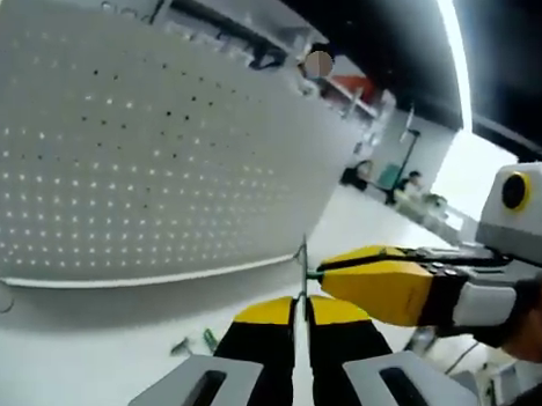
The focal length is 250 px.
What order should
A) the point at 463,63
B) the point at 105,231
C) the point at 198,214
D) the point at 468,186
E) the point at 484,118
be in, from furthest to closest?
the point at 468,186 → the point at 484,118 → the point at 463,63 → the point at 198,214 → the point at 105,231

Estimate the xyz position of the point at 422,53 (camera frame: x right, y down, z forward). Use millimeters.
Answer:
(2170, -2156, 2592)

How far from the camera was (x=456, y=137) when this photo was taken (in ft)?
12.178

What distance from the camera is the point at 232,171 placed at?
0.379m

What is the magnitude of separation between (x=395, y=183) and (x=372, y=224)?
107.0 centimetres

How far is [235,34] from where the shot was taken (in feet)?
7.601

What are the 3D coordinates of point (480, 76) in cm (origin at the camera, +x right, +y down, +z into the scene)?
(293.9, -174.1, 218.5)

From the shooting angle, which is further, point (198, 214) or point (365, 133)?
point (365, 133)

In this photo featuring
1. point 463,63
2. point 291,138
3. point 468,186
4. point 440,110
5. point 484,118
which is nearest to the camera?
point 291,138

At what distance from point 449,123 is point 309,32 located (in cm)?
368.8

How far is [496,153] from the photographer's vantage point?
3.311 m

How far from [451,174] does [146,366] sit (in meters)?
5.261

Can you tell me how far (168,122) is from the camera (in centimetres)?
27.4

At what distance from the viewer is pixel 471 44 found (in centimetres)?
173.0

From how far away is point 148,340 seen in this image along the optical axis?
10.96 inches

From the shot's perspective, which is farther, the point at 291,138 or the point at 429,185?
the point at 429,185

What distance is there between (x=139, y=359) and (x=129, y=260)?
0.501ft

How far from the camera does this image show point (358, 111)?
12.993 feet

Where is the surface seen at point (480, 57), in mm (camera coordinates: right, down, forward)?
(2609, -1800, 1828)

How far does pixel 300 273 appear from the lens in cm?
59.8

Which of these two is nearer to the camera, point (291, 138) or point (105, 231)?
point (105, 231)

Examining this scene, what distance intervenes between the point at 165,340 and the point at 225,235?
219mm

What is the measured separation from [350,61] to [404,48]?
3.399 feet
